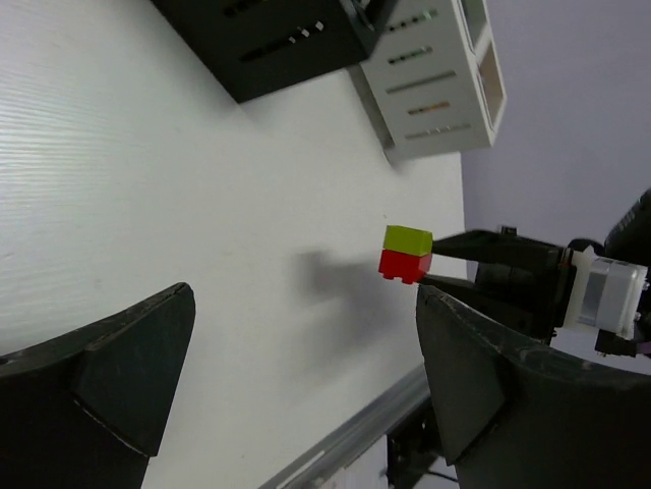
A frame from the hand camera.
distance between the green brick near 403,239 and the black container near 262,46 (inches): 6.9
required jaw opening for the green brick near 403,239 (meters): 0.021
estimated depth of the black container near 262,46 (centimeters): 27.2
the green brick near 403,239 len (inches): 1.6
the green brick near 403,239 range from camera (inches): 12.7
